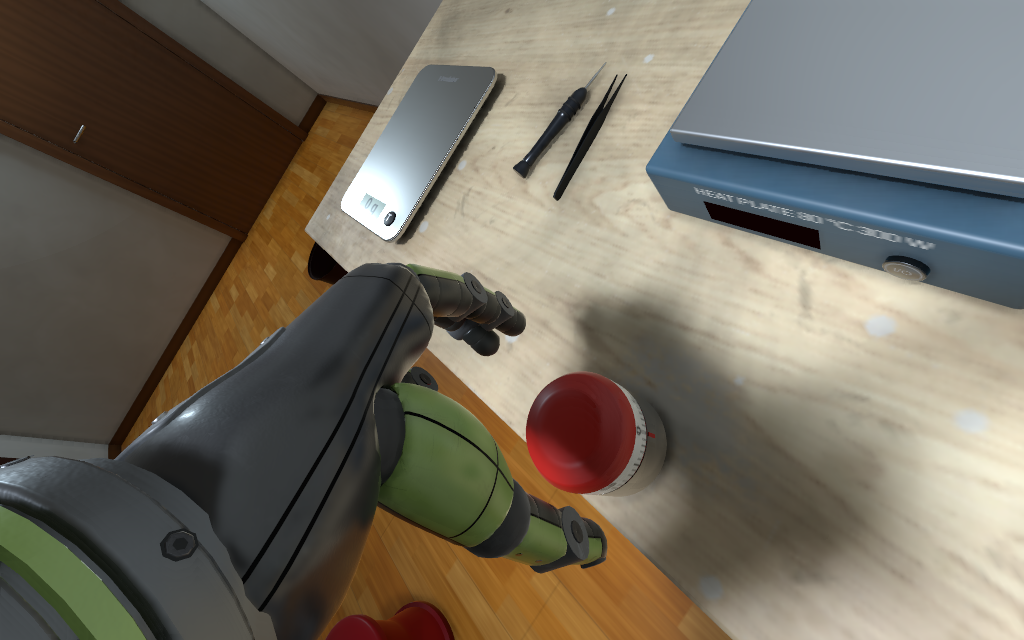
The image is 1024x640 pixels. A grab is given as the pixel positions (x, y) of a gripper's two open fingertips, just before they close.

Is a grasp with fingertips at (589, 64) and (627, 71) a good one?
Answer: No

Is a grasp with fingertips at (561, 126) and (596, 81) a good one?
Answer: No

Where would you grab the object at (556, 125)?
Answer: [[555, 108], [587, 122]]

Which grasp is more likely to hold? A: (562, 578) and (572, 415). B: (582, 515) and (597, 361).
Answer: B

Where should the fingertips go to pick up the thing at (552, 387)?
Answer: [[578, 513], [617, 364]]

